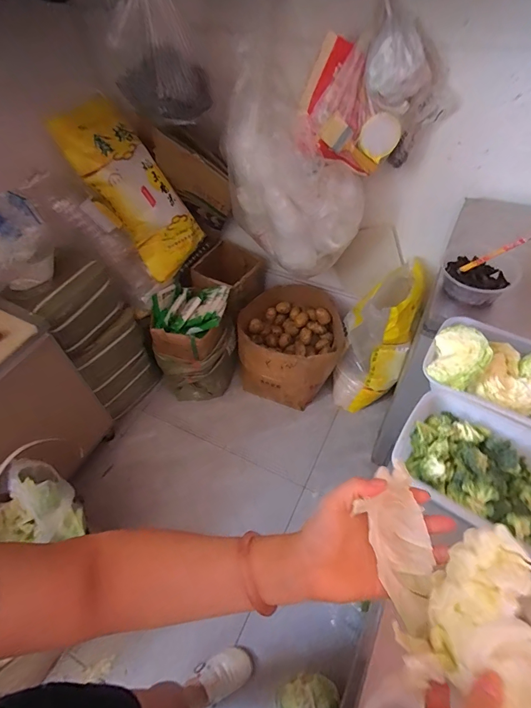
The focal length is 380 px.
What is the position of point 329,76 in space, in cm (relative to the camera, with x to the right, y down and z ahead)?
(17.6, -76.4, 104.1)

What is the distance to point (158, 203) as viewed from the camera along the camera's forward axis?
159.0 cm

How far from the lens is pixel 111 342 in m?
1.54

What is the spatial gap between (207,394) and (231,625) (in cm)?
90.6

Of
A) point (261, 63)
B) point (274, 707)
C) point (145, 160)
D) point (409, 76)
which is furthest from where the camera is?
point (145, 160)

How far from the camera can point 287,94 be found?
138.2 centimetres

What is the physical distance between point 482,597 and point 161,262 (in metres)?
1.61

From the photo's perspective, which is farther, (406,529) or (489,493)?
(489,493)

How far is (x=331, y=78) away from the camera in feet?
3.42

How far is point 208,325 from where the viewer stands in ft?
5.14

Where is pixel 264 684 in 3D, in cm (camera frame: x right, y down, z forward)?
(-0.3, 101.1, 115.2)

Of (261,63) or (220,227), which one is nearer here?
(261,63)

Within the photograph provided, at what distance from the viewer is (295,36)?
1.16 meters

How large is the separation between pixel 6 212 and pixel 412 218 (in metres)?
1.34

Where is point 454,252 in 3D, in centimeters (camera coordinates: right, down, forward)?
(46.4, -25.0, 92.8)

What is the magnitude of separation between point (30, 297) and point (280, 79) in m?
1.19

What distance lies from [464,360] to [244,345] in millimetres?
1045

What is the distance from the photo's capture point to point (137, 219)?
62.00 inches

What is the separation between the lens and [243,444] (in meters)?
1.70

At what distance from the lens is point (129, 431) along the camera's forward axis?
65.68 inches

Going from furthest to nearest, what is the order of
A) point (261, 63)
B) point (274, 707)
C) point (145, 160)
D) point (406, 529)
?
point (145, 160), point (261, 63), point (274, 707), point (406, 529)

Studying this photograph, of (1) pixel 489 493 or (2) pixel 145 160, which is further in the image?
(2) pixel 145 160

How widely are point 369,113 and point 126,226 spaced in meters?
1.02
